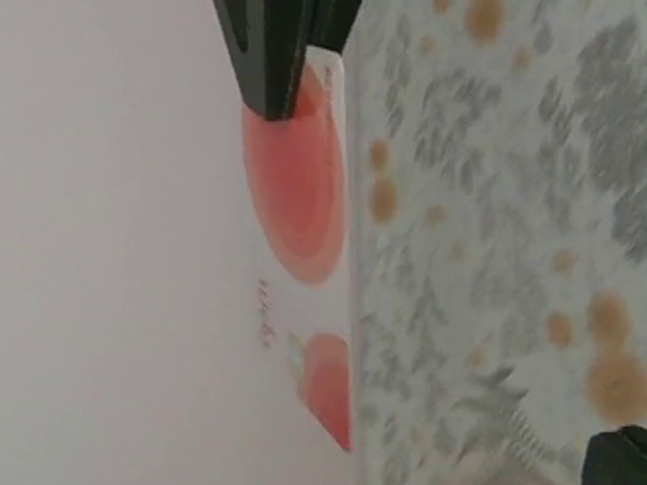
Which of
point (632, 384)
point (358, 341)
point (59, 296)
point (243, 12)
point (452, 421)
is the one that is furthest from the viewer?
point (358, 341)

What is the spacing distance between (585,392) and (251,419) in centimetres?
26.6

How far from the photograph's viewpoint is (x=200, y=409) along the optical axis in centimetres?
66.8

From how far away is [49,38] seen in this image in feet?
1.988

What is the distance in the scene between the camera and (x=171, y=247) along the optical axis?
2.160 feet

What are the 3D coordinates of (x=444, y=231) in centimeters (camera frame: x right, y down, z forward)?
(9.1, -1.0, 66.6)

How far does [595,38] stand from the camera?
1.805ft

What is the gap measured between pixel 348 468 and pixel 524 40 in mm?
385

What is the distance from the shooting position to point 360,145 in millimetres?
760

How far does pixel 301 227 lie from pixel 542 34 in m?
0.459

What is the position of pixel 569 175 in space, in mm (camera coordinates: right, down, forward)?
(159, -45, 566)

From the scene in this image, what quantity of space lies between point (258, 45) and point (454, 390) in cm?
52.8

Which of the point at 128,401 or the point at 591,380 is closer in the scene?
the point at 591,380

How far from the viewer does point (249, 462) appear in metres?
0.692

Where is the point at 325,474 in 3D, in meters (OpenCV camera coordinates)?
(-0.001, 0.192, 0.732)

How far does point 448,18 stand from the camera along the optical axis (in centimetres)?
66.6

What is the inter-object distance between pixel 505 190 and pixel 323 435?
0.867 ft

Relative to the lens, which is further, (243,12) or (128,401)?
(128,401)

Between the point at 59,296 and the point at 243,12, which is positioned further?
the point at 59,296

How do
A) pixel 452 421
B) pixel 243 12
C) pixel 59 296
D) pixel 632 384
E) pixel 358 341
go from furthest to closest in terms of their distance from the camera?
pixel 358 341 > pixel 452 421 > pixel 59 296 > pixel 632 384 > pixel 243 12

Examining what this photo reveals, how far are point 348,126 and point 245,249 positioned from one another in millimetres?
163

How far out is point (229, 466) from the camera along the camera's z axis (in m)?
0.681

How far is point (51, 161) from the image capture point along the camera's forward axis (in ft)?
1.985
